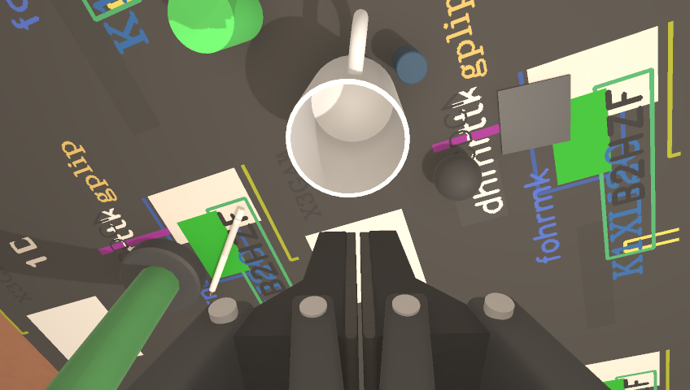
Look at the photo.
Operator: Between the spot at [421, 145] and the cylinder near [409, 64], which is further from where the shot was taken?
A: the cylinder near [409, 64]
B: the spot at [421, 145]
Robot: B
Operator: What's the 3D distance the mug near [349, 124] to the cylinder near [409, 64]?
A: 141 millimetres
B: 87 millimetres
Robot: B
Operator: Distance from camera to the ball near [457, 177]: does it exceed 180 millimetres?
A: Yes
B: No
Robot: A
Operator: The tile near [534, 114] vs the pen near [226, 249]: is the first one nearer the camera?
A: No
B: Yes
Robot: B
